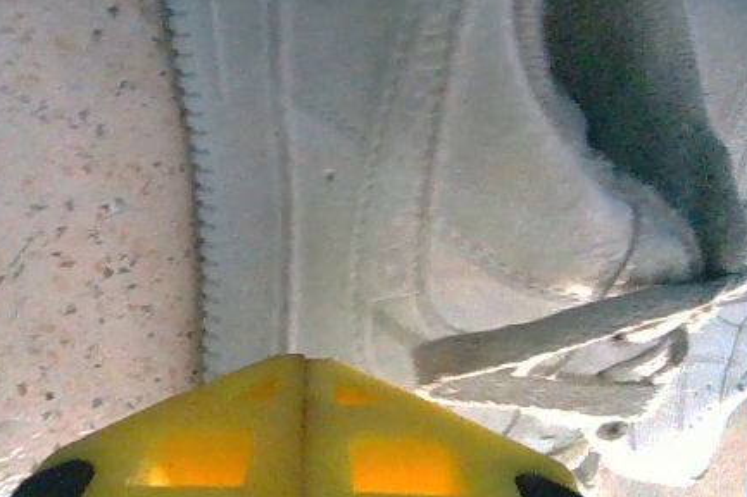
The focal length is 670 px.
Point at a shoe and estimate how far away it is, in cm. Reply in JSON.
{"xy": [454, 138], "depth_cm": 11.4}
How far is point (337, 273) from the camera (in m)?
0.141
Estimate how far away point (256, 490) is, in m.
0.061
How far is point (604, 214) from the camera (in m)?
0.114
